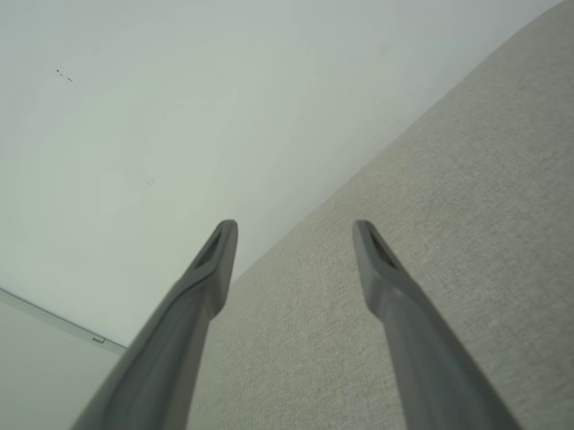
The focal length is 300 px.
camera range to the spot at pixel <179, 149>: 25.4 inches.
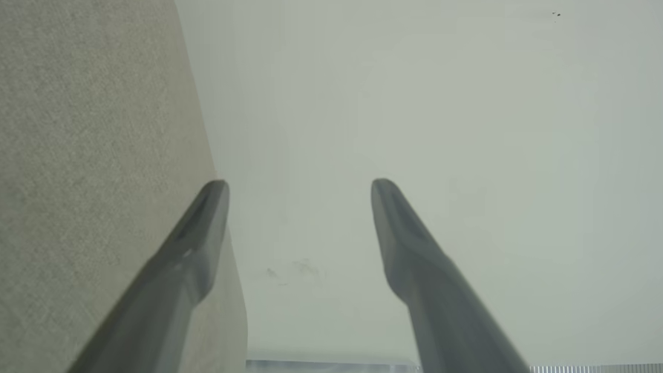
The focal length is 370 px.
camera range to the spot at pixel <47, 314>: 6.7 inches.
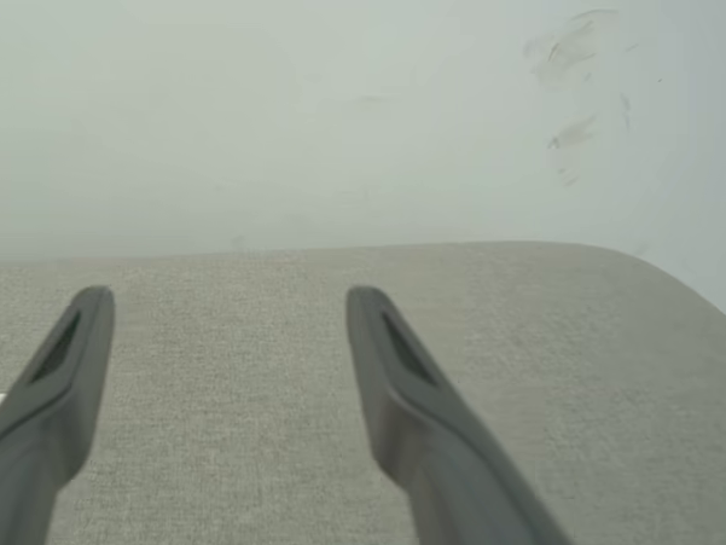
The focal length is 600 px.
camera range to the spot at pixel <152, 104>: 21.9 inches.
